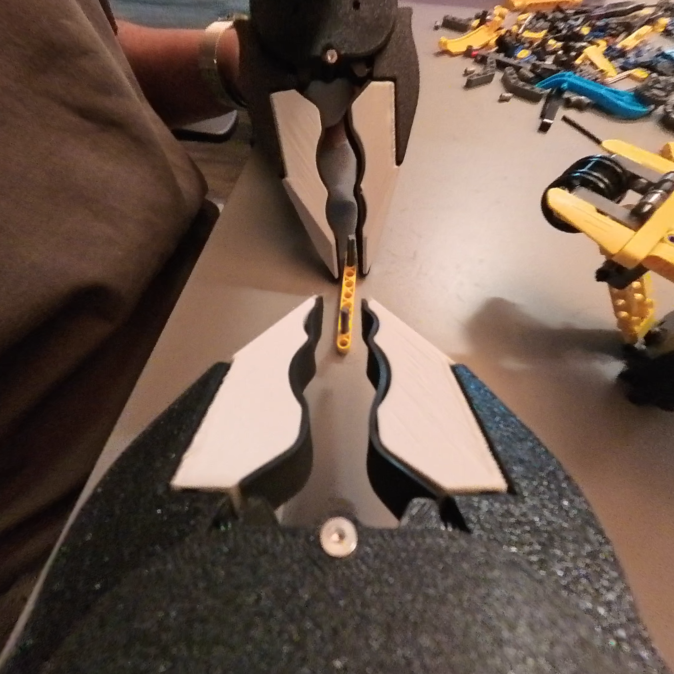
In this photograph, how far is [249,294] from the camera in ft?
0.67

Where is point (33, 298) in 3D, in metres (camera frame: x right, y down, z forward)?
(-0.141, -0.018, 0.155)

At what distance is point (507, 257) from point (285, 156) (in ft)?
0.51

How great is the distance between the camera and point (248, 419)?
7.8cm

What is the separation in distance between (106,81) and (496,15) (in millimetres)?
427

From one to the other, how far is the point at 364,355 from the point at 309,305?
0.07 meters

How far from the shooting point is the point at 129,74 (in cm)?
22.8

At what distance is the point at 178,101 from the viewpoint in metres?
0.30

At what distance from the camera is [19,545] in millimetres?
211

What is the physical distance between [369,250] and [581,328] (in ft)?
0.45

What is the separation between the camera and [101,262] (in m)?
0.18

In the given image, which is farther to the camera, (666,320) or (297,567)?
(666,320)

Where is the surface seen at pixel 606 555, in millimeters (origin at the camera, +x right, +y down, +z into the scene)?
(45, 36, 53)

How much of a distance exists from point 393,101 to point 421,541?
0.659 ft

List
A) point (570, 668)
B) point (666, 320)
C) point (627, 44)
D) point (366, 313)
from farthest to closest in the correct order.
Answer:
point (627, 44) > point (666, 320) > point (366, 313) > point (570, 668)

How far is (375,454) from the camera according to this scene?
0.249 feet

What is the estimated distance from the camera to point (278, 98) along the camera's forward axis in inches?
6.58

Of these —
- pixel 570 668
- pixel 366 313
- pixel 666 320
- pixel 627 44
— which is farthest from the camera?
pixel 627 44

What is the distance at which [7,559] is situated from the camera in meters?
0.21

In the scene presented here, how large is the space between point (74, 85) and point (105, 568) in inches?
9.18

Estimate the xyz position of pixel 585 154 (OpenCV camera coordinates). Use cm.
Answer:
(20.8, -15.3, 26.1)

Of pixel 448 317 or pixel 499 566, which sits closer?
pixel 499 566

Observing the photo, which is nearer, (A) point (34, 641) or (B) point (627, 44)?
(A) point (34, 641)
